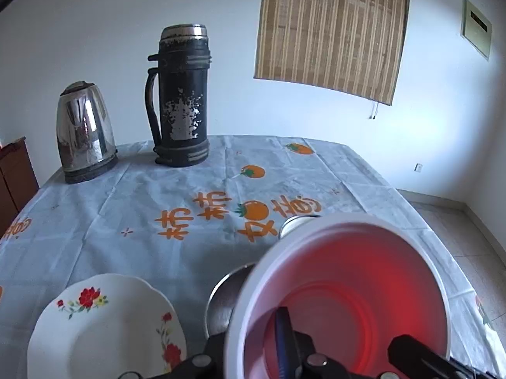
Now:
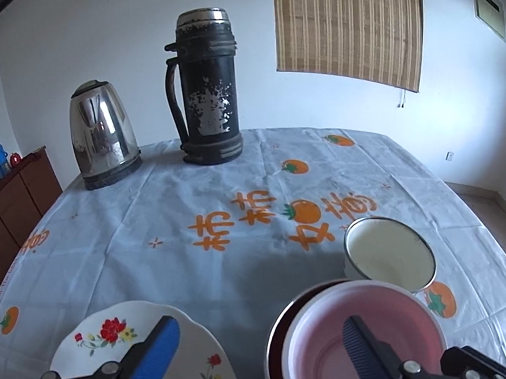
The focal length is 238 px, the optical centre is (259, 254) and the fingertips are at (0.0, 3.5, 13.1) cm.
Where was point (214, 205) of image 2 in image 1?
[178, 202]
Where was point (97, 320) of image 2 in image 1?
[76, 289]
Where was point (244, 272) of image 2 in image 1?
[198, 257]
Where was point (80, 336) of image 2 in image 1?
[61, 302]
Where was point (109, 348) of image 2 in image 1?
[85, 312]
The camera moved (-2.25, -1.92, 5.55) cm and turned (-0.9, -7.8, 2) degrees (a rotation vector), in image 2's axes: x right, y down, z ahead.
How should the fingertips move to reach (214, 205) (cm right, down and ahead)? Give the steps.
Same point in image 1: (178, 202)
Lens distortion: small
Corrected for the turn = (178, 202) rotated by (0.9, 7.8, -2) degrees = (211, 202)
Disparity in x = 211 - 214 = -3 px, too small to triangulate
Depth by eye ≈ 35.3 cm
Right of the camera ≈ -6.8 cm
Down from the camera ≈ -7.6 cm
Offset = (right, down, depth) - fingertips = (-6.8, -7.6, 35.3) - (0.0, 3.5, 13.1) = (-6.8, -11.1, 22.2) cm
Is that point where the fingertips would close? no
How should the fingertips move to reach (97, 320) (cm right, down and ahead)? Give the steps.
Same point in image 1: (76, 289)
Lens distortion: too large to triangulate
Depth by eye ≈ 17.4 cm
Right of the camera ≈ -14.7 cm
Down from the camera ≈ 6.0 cm
Offset = (right, down, depth) - fingertips = (-14.7, 6.0, 17.4) - (0.0, 3.5, 13.1) = (-14.7, 2.5, 4.3) cm
Is that point where the fingertips would close? no
